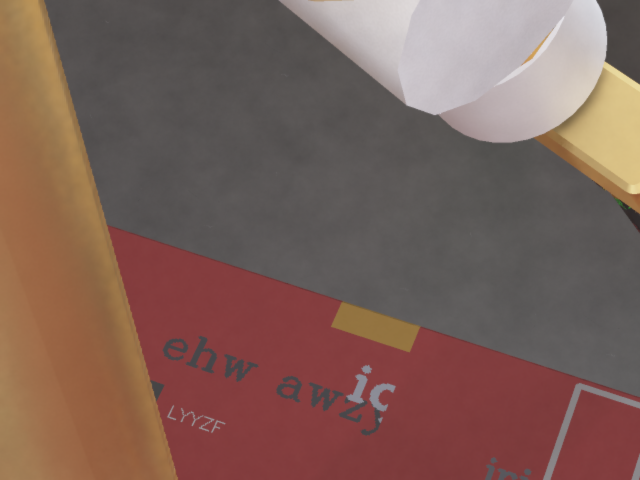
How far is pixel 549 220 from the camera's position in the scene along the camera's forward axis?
1956 millimetres

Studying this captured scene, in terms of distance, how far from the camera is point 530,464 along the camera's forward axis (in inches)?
34.78

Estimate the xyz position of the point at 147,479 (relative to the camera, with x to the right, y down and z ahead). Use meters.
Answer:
(-0.051, 0.071, 0.529)

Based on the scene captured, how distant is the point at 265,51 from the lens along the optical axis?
2.090 meters

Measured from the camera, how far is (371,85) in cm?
206.2

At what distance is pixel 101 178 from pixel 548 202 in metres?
0.496

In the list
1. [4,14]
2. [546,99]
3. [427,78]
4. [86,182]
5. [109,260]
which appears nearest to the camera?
[4,14]

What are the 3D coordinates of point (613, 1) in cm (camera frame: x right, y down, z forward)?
(30.5, -24.8, 185.6)

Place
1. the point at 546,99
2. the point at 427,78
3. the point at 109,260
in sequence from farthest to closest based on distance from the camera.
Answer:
the point at 546,99 > the point at 427,78 > the point at 109,260

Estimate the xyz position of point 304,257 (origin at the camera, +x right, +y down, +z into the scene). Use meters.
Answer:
(-0.017, 0.019, 1.928)

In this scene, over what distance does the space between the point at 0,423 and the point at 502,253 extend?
4.937ft

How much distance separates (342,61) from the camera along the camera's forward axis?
2082 mm

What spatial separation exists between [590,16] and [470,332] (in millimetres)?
1285

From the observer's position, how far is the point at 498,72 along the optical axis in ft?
1.780

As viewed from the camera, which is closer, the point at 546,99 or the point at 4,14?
the point at 4,14

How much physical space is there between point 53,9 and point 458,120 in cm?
157.2

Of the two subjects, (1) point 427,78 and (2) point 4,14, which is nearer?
(2) point 4,14

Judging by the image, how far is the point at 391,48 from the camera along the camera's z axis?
1.613 feet

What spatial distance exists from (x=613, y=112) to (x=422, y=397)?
31.7 centimetres

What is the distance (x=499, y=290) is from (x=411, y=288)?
0.307 feet

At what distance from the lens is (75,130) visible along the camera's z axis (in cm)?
40.7

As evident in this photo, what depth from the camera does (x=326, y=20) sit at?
51.1 centimetres
